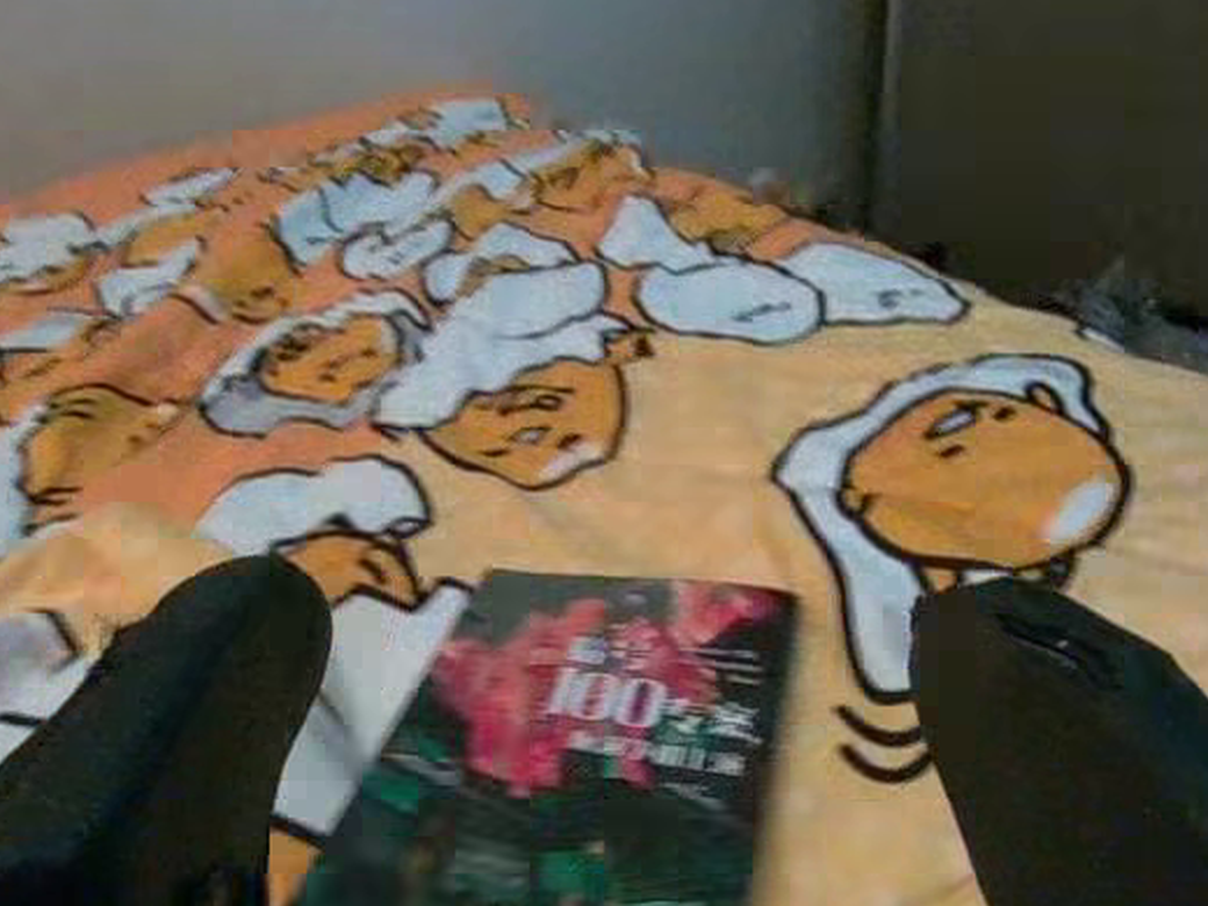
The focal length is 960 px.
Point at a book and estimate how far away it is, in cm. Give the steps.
Position in the image: (577, 818)
Endpoints: (371, 769), (754, 856)
Span in the image = √((754 - 371)² + (856 - 769)²) = 393 px
Real span ≈ 13.1 cm
Distance from the camera = focal length · real span / span in the image = 960 · 13.1 / 393 = 32.0 cm
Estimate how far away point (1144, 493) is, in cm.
39.5
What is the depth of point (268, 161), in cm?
107.8
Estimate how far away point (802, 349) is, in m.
0.53
